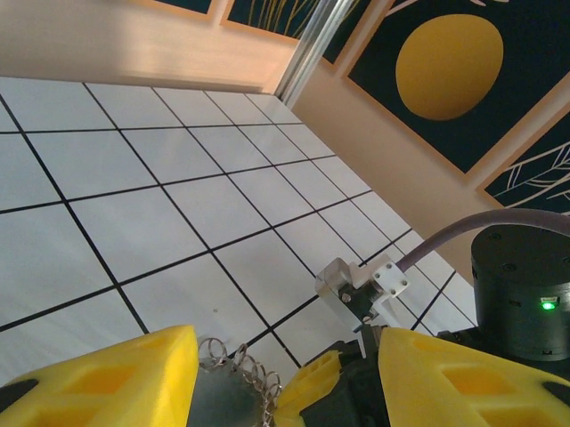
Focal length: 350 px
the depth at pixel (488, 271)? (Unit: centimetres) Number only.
18.3
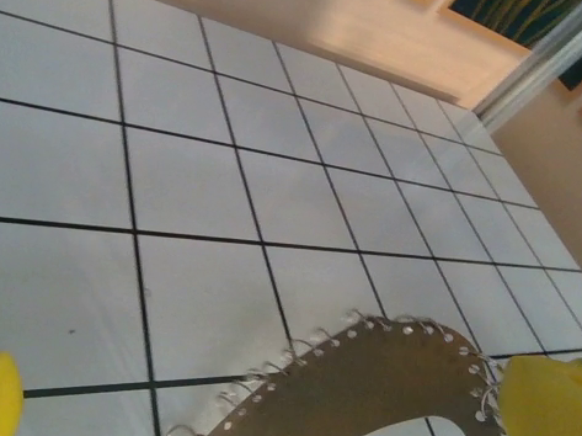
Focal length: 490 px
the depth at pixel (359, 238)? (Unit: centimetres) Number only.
44.2
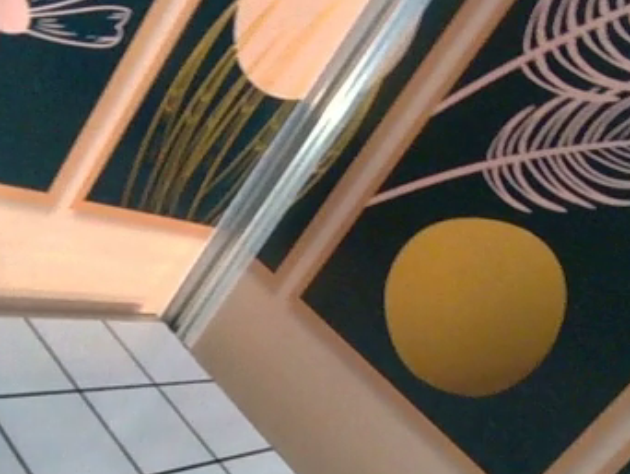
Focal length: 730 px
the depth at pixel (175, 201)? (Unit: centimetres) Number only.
76.3
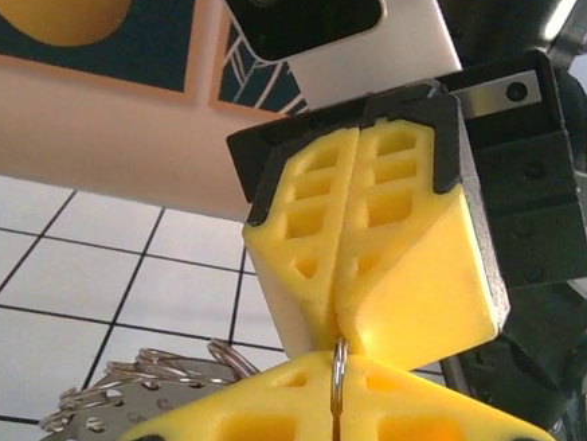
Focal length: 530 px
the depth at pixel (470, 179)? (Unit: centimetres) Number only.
11.4
